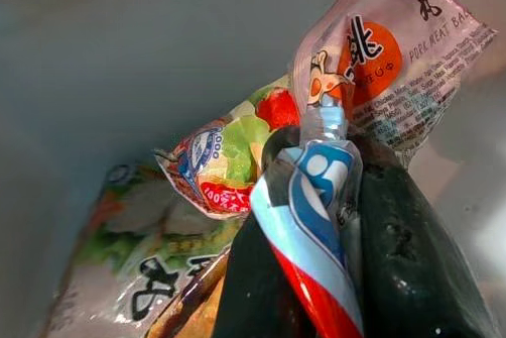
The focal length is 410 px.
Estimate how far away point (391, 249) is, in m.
0.060
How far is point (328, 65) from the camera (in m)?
0.093
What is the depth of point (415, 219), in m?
0.064
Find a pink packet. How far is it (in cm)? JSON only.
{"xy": [394, 36], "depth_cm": 10.4}
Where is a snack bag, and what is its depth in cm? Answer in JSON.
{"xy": [213, 166], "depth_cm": 11.8}
